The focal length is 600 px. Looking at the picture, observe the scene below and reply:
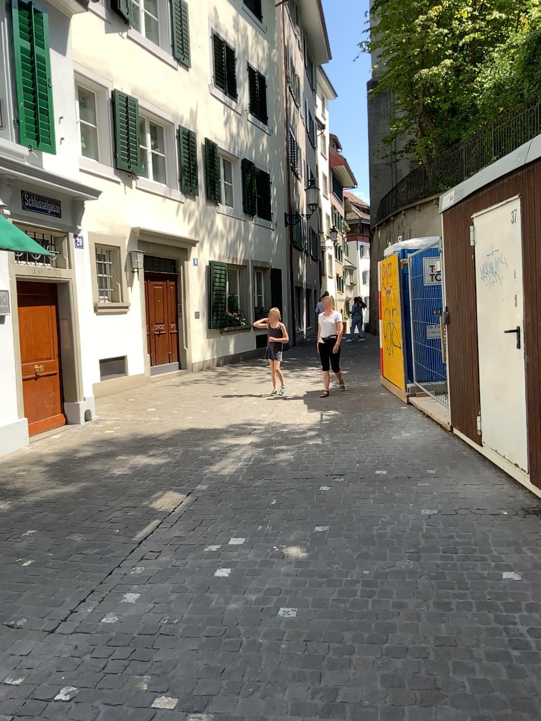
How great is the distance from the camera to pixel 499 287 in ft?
15.4

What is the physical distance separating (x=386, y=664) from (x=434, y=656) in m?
0.21

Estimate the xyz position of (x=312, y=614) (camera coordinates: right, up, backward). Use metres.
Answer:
(0.20, -1.26, -2.95)

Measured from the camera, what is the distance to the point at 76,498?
4867 mm

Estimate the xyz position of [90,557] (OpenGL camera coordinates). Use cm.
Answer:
(-114, -125, -377)

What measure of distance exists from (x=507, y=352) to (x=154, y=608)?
3.14 meters

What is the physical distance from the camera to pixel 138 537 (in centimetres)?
405

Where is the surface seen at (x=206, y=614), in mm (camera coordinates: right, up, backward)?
(-332, -1287, -3020)

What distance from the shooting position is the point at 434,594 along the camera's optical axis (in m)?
3.05

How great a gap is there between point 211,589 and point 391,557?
3.48ft

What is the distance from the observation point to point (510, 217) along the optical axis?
4348 mm

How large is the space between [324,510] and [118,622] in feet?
5.98

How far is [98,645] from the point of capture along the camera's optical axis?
9.20 ft

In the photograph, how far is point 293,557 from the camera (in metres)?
3.61

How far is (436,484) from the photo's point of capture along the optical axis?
474 centimetres

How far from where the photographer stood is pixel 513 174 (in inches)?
170
